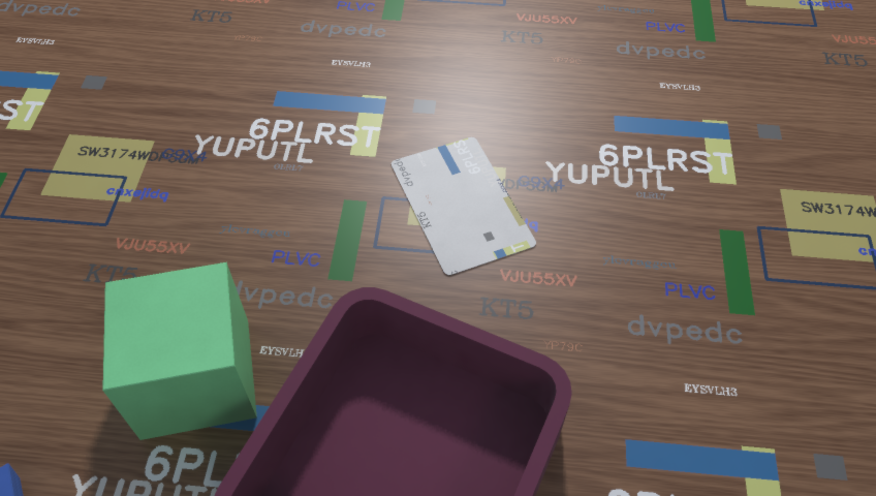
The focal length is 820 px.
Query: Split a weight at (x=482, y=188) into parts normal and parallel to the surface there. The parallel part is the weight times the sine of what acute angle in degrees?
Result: 0
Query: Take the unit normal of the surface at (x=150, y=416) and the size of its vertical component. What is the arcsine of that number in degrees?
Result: 0
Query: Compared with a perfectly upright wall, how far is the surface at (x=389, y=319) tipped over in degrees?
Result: 0
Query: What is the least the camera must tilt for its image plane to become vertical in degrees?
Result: 55
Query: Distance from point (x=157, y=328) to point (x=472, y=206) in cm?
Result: 18.5
